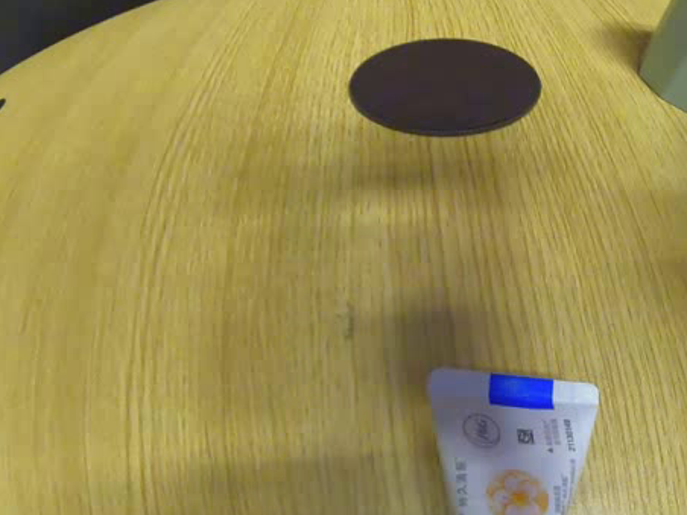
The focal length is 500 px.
the wooden desktop at pixel (140, 327) distance from lens:
20.3 cm
the point at (169, 502) depth from viewpoint:
16.0 cm
d(the point at (557, 350), the wooden desktop at pixel (140, 327)):
17.3 cm
the point at (500, 190) distance from viewpoint:
19.6 cm
range to the point at (540, 222):
18.5 cm
estimated 3D distance, the point at (540, 222) to the point at (500, 190):
2.4 cm
depth at the point at (148, 289):
21.1 cm
